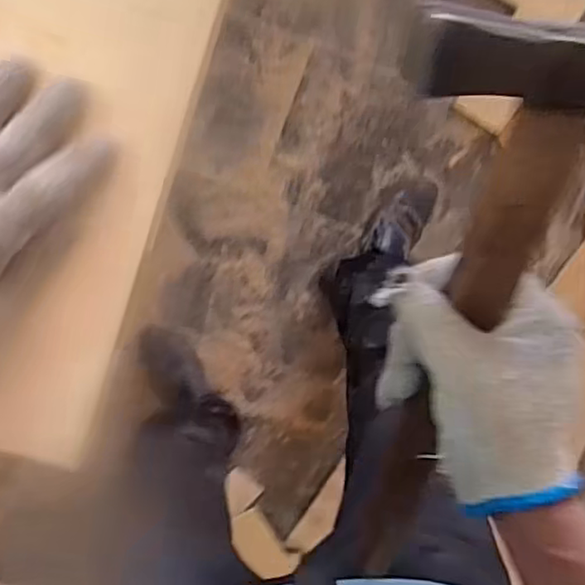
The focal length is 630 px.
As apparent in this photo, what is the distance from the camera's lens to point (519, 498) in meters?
0.317

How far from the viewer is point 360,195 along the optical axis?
122.9 cm

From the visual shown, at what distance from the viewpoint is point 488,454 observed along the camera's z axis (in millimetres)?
319

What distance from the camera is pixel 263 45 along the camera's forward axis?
114.8 cm

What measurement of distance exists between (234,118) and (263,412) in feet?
1.942

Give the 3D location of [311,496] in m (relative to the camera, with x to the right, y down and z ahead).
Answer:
(0.038, 0.412, 1.311)

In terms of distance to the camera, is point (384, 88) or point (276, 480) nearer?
point (384, 88)

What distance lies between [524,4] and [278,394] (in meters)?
0.892

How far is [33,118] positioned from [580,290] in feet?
3.982

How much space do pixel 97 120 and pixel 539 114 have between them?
0.221 metres

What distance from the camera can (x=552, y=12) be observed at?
1.180 meters

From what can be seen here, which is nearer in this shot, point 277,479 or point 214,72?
point 214,72

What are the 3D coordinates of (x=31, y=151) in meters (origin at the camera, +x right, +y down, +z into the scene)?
(-0.136, -0.074, 0.320)

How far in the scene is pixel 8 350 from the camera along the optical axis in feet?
1.152

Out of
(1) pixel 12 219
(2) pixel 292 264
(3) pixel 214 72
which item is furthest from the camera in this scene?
(2) pixel 292 264

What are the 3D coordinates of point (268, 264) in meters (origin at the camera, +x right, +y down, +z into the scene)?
(-0.048, -0.057, 1.269)

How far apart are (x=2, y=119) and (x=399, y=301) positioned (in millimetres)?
223

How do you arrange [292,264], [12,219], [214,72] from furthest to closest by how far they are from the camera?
[292,264] → [214,72] → [12,219]

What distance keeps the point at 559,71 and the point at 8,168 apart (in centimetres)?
25.7

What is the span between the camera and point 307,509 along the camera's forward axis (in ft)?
4.268

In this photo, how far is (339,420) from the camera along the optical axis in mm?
1294

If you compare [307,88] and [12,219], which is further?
[307,88]

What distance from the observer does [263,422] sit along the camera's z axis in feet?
4.344
